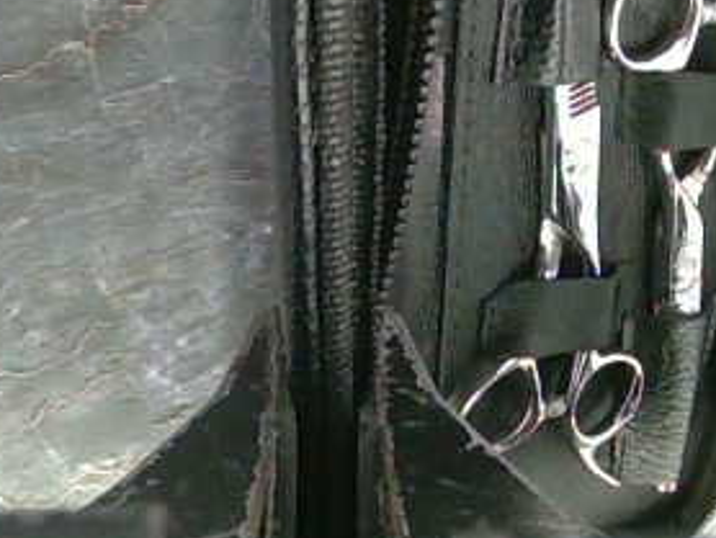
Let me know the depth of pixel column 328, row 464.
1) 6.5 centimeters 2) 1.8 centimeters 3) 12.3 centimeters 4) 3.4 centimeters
3

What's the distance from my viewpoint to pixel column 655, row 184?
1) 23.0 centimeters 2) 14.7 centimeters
1

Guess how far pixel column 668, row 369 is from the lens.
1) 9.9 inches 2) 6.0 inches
1

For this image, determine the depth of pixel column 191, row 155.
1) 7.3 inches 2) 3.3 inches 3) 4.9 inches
1

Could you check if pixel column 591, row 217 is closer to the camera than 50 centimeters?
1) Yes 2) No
1

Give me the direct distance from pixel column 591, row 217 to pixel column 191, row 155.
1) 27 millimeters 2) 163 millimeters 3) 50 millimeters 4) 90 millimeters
4

